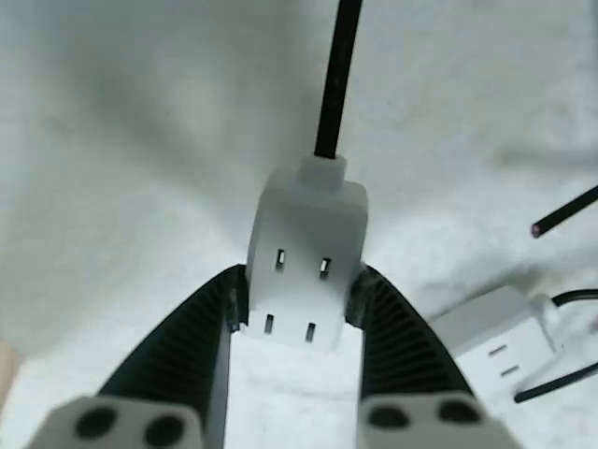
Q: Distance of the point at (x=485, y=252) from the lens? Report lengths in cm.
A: 18 cm from the camera.
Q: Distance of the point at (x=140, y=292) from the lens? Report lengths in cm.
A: 16 cm from the camera.
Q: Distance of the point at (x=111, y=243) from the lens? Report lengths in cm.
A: 15 cm from the camera.
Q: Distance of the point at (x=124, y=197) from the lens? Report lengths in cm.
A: 15 cm from the camera.
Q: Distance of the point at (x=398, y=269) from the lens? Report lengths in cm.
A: 18 cm from the camera.
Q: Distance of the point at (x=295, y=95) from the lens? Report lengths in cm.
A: 14 cm from the camera.
